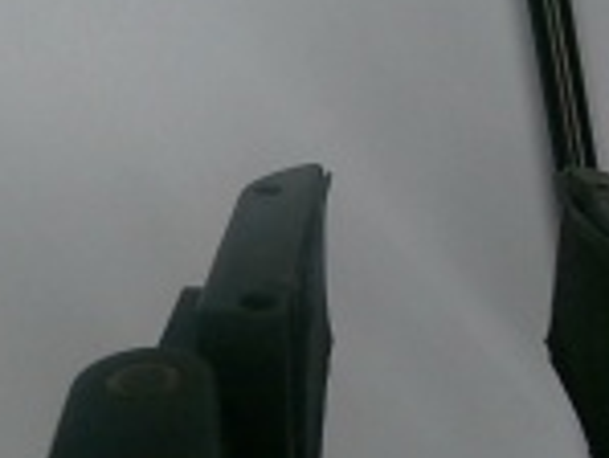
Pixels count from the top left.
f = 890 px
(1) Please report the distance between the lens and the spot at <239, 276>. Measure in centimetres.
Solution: 8.1 cm, roughly.
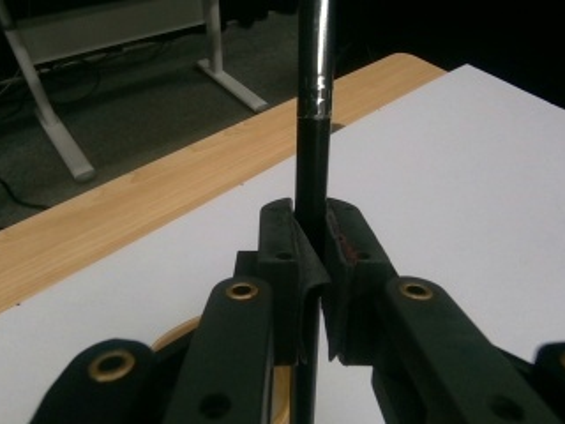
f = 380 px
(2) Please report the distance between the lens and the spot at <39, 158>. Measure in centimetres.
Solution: 130.4 cm, roughly.
